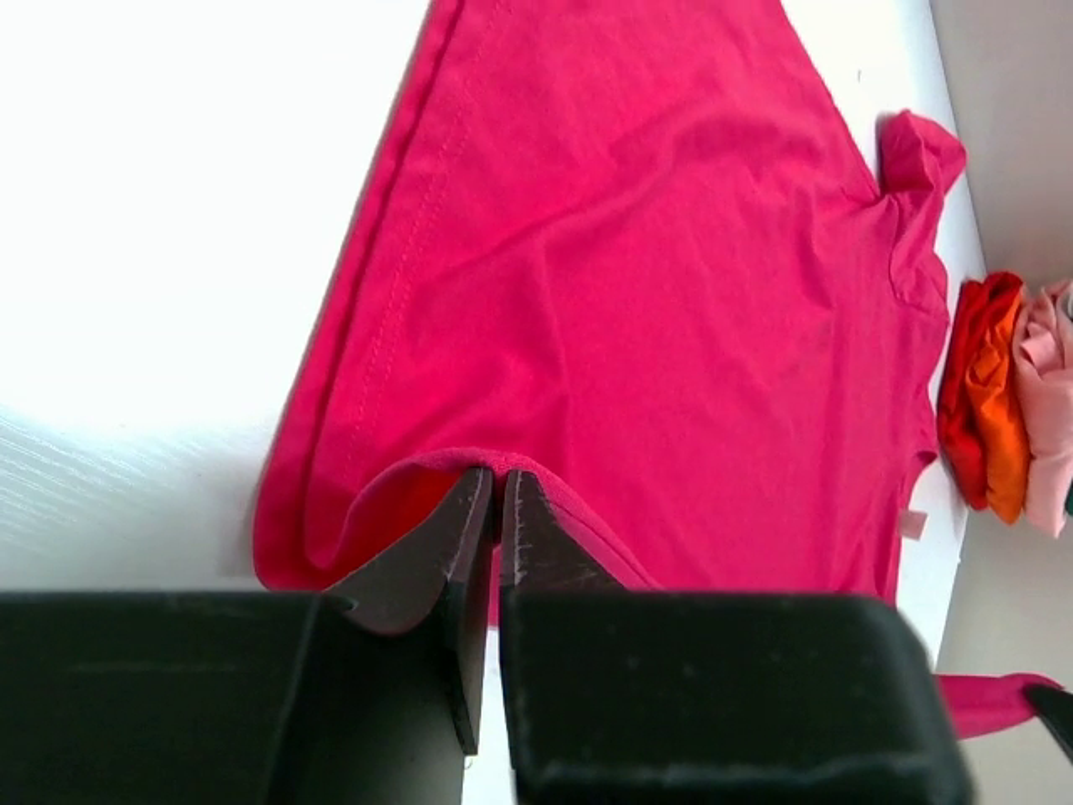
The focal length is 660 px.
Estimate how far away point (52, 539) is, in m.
0.151
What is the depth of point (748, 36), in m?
0.344
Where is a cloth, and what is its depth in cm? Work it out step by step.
Location: (1045, 327)
Edges: (1042, 289), (1042, 530)
Size in the image = 530 - 289 = 241 px
Real size ≈ 26.3 cm
Distance = focal length * real size / size in the image = 660 * 26.3 / 241 = 72.0 cm
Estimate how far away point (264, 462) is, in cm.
18.5
